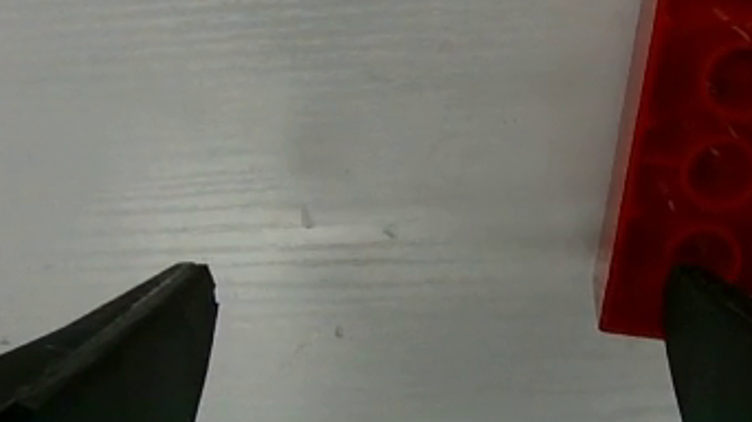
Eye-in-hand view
the flat red lego @ x=733, y=154 offset left or right of the jaws - 48mm to the right
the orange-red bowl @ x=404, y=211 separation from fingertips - Not in this picture
